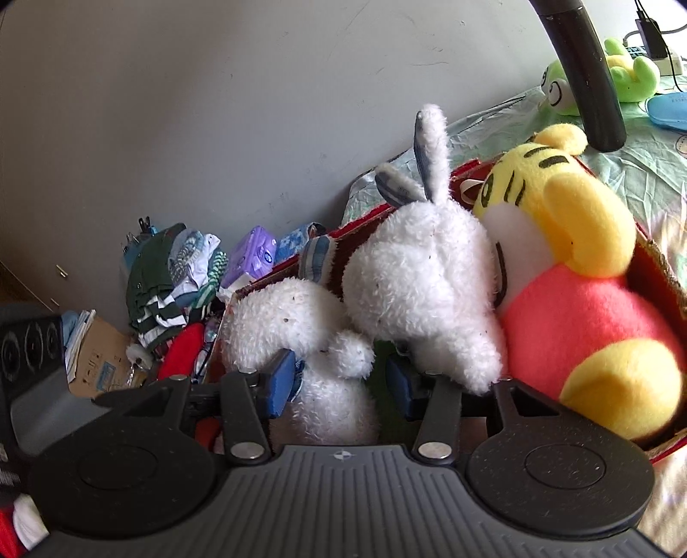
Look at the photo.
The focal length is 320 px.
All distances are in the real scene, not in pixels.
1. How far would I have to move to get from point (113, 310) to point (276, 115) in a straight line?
135.8 centimetres
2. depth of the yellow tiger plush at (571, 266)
10.7 centimetres
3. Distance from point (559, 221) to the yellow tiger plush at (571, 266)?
1.9 centimetres
